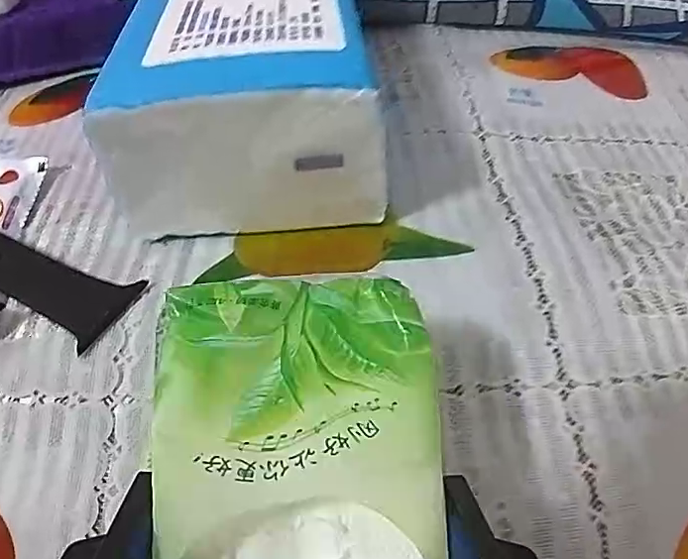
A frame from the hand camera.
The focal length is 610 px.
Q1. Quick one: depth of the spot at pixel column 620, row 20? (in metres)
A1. About 0.309 m.

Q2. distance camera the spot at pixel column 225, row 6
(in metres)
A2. About 0.205 m.

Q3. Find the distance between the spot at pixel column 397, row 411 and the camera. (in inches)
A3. About 4.3 in.

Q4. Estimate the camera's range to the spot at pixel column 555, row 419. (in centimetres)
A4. About 15.2 cm.

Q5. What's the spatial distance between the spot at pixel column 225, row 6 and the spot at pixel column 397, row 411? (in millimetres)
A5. About 165 mm.

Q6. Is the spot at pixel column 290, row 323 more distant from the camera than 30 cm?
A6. No.

